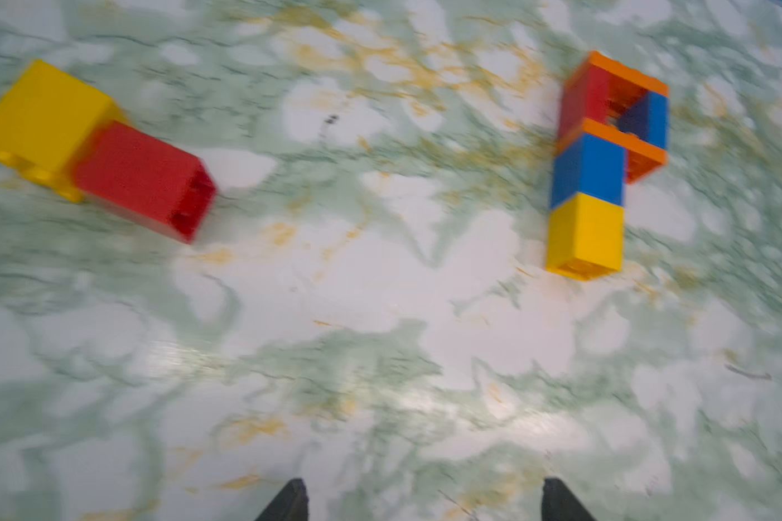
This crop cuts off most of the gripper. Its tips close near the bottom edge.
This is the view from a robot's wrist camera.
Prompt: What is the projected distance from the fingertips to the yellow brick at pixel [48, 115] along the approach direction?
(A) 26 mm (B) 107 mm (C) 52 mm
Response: B

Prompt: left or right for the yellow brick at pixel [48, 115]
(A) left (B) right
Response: A

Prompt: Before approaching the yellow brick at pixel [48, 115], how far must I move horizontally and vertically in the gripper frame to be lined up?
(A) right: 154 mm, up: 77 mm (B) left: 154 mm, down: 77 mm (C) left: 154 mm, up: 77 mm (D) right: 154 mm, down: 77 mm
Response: C

